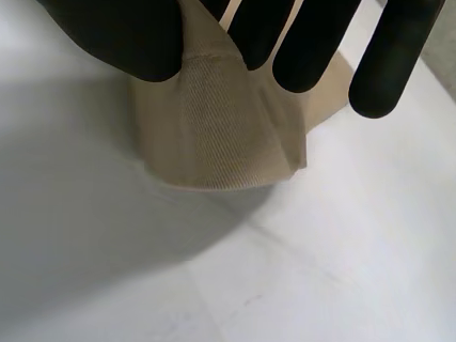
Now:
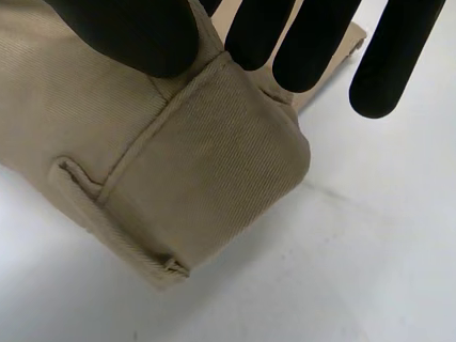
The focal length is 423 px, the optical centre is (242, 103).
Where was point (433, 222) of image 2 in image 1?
[384, 290]
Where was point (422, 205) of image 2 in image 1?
[371, 265]
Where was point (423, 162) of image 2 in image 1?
[371, 207]
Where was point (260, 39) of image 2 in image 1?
moved
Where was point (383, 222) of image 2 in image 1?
[326, 286]
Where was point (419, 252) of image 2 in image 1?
[369, 335]
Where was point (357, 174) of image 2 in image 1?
[294, 211]
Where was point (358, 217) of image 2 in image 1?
[292, 275]
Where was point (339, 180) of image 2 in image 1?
[270, 215]
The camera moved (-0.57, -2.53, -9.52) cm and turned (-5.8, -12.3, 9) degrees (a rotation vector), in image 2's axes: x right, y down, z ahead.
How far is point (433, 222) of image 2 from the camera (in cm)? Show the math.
Same point in image 1: (384, 290)
Lens distortion: small
Without the rotation = (384, 290) rotated by (5.8, 12.3, -9) degrees = (514, 225)
Parallax in x = 514 − 433 = 81 px
Pixels from centre = 514 − 242 = 272 px
Depth = (focal length × move right − pixels from centre × move ahead) ÷ parallax = (423 × (-0.57) − 272 × (-9.52)) ÷ 81 = (-241.11 − (-2589.44)) ÷ 81 = 2348.33 ÷ 81 = 29.0 cm
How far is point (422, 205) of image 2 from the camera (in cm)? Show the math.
Same point in image 1: (371, 265)
Lens distortion: small
Without the rotation = (371, 265) rotated by (5.8, 12.3, -9) degrees = (496, 200)
Parallax in x = 496 − 422 = 74 px
Pixels from centre = 496 − 242 = 254 px
Depth = (focal length × move right − pixels from centre × move ahead) ÷ parallax = (423 × (-0.57) − 254 × (-9.52)) ÷ 74 = (-241.11 − (-2418.08)) ÷ 74 = 2176.97 ÷ 74 = 29.4 cm
